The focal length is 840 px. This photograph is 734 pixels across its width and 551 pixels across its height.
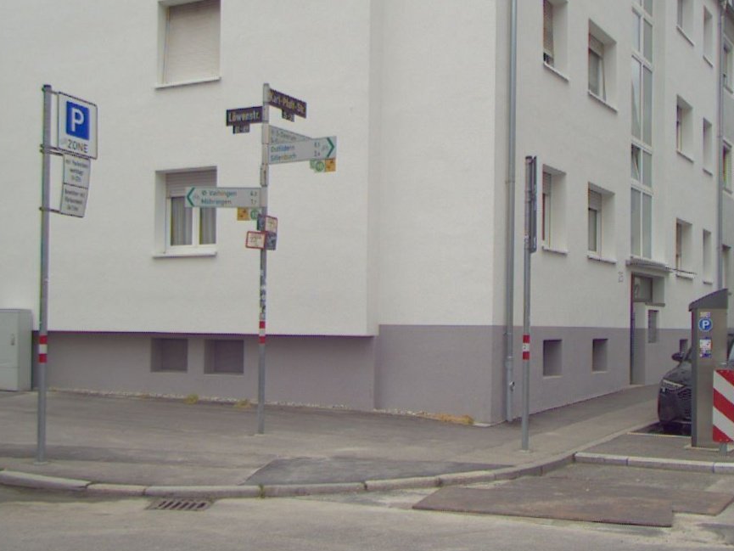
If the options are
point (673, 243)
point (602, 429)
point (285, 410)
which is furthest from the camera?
point (673, 243)

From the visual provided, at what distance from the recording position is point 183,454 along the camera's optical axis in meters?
8.55

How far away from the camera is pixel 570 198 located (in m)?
14.4

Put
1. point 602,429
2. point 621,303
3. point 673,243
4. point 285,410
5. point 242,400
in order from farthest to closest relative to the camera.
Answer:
1. point 673,243
2. point 621,303
3. point 242,400
4. point 285,410
5. point 602,429

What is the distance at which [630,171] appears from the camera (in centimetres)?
1819

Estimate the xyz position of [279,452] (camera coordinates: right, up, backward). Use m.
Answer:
(-0.94, -1.84, -8.90)

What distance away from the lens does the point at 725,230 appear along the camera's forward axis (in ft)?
82.6

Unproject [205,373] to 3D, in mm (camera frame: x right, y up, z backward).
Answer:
(-2677, -1573, -13786)

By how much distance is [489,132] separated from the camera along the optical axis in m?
11.9

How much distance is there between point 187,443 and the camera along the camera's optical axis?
365 inches

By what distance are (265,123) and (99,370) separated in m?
6.30

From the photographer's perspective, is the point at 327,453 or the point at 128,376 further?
the point at 128,376

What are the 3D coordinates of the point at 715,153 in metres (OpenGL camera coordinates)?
(10.39, 3.49, -25.23)

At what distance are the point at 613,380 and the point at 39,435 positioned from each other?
10.8m

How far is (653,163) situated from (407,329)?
9241 mm

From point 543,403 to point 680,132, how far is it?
1074 cm

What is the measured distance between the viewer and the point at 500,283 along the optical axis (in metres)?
12.0

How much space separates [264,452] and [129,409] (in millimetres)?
3938

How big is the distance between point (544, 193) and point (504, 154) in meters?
2.31

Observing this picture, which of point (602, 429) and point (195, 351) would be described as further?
point (195, 351)

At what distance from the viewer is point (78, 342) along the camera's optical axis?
14849 mm

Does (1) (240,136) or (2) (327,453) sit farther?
(1) (240,136)

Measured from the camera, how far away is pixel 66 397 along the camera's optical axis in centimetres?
1315
